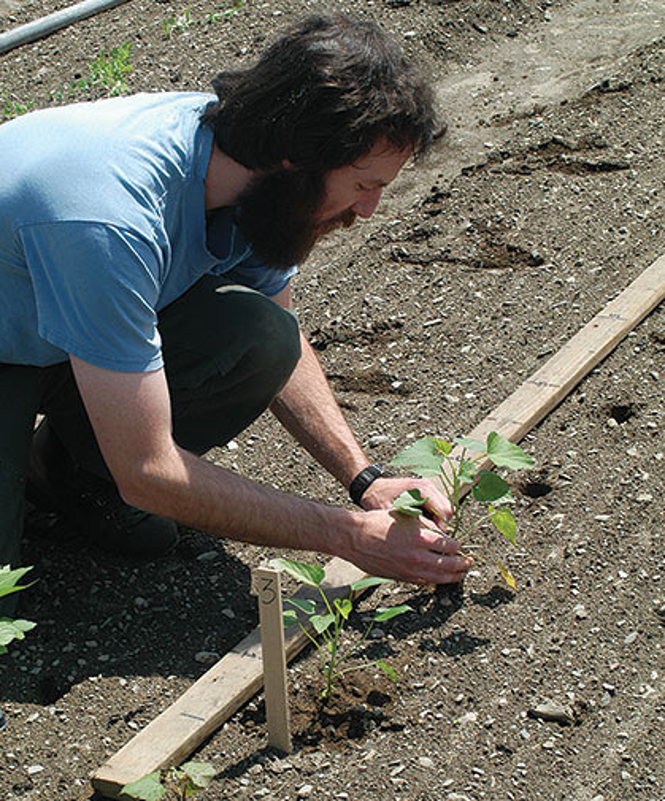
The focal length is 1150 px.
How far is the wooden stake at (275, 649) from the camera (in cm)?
218.0
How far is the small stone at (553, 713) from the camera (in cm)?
243.2
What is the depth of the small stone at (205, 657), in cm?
264.5
